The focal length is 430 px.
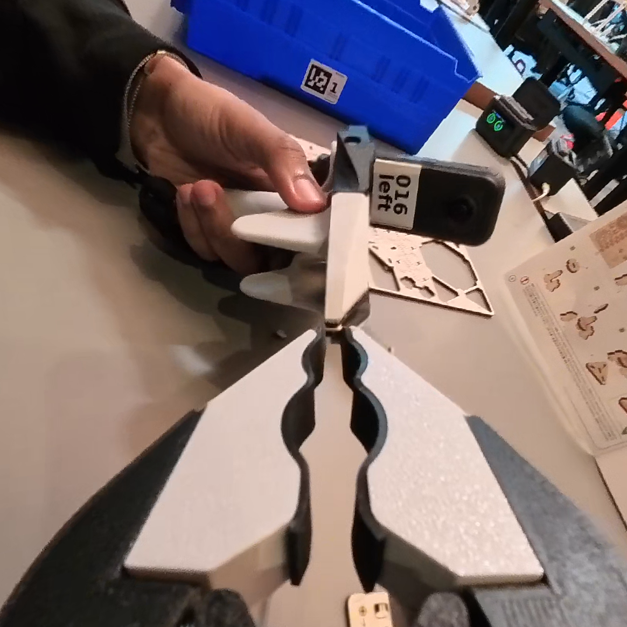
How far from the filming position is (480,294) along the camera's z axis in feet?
1.32

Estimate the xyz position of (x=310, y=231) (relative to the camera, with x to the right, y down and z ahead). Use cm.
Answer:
(-0.1, -3.3, 19.0)

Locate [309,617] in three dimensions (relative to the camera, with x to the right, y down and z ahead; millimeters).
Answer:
(-1, 131, 171)

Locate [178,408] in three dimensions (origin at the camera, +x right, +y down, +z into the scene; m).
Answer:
(-0.065, 0.048, 0.212)

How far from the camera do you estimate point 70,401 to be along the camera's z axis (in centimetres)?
19.5

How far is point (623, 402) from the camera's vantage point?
31.4 centimetres

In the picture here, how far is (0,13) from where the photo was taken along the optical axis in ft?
0.83

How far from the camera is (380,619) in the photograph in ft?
0.58

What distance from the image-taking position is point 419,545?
6.2cm

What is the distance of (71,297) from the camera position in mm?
229

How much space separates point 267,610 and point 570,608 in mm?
152

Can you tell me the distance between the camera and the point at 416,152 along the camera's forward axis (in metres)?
0.54

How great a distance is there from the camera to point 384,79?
472 mm
